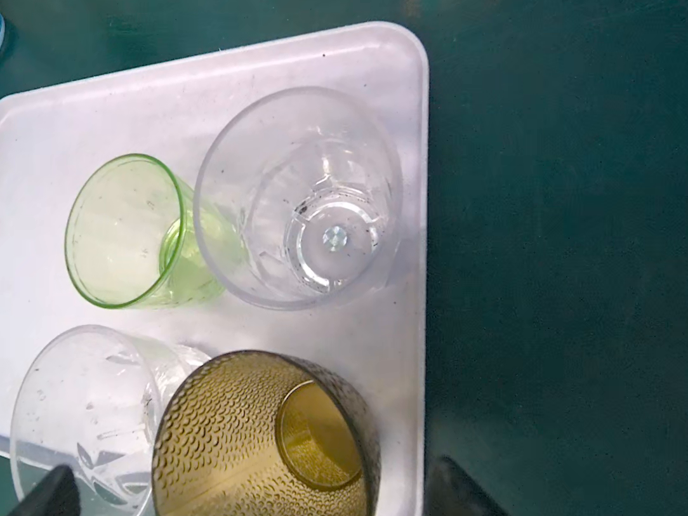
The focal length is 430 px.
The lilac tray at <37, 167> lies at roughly 0.311 meters from the camera.
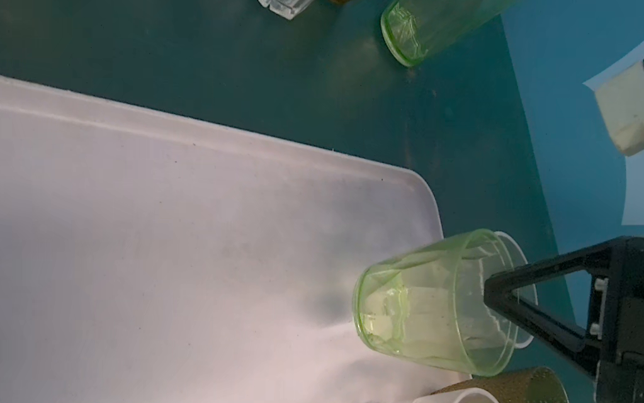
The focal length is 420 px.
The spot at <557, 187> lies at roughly 0.677 meters from the camera.
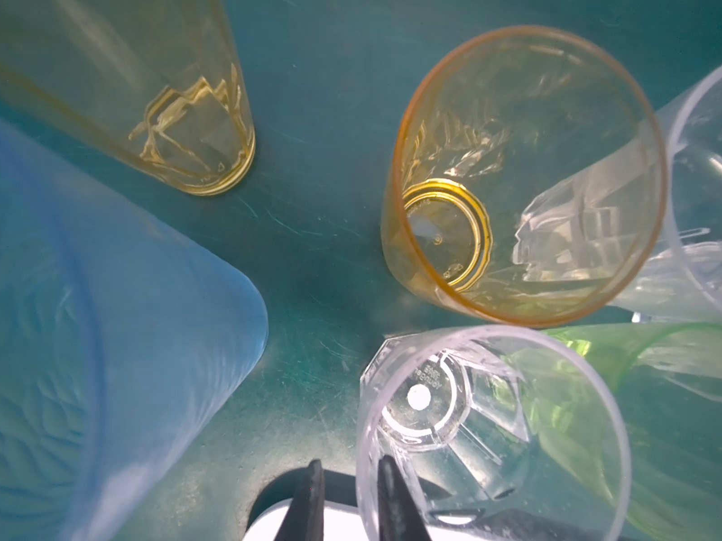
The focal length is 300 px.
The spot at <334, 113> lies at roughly 0.187 meters from the camera.
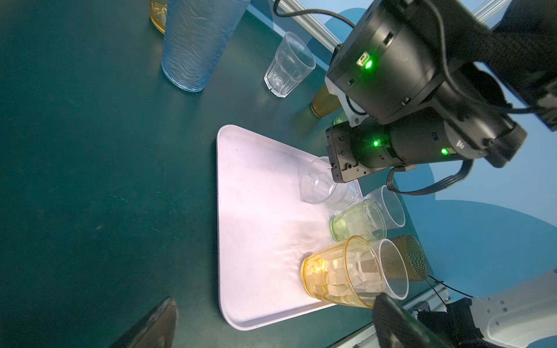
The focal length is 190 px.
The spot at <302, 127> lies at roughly 0.450 meters from the camera.
